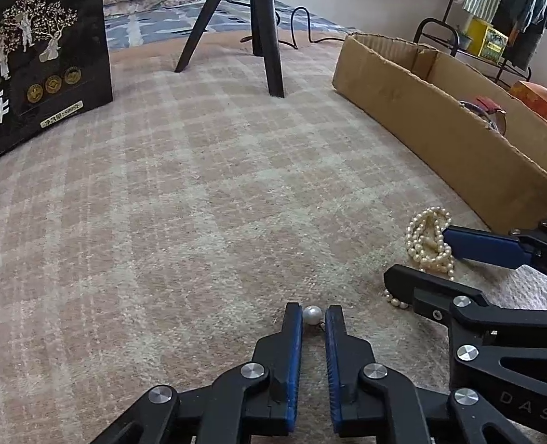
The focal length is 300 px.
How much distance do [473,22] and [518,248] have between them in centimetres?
228.6

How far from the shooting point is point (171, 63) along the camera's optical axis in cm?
31.3

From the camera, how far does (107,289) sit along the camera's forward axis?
0.400 feet

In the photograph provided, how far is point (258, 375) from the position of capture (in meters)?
0.08

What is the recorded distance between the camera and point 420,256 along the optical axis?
0.483 ft

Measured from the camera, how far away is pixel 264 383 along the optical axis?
0.07 m

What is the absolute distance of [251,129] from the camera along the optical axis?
217 millimetres

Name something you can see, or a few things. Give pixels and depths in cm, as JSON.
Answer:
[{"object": "small pearl earring", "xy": [311, 316], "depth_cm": 11.7}]

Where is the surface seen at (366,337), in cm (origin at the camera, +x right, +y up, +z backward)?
(3.9, -5.0, -11.8)

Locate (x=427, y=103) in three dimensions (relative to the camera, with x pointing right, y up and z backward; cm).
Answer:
(10.8, 8.8, -18.2)

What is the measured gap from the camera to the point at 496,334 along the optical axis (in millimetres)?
77

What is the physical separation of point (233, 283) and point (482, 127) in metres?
0.17

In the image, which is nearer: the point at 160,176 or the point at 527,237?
the point at 527,237

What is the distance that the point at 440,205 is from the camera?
0.592 feet

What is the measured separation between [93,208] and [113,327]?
78mm

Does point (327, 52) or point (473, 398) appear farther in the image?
point (327, 52)

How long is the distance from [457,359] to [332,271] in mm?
76

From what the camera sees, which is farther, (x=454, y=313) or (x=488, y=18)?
(x=488, y=18)
